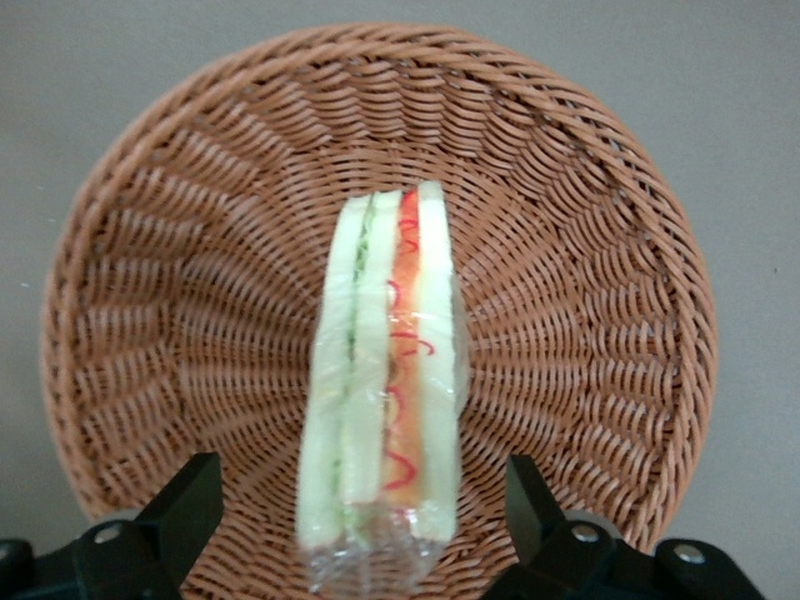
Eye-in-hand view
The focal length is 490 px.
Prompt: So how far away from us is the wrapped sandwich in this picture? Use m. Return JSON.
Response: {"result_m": 0.142}

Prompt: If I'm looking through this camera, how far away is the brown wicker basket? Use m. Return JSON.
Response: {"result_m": 0.249}

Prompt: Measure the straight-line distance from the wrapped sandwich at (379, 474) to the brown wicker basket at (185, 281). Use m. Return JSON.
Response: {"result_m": 0.163}

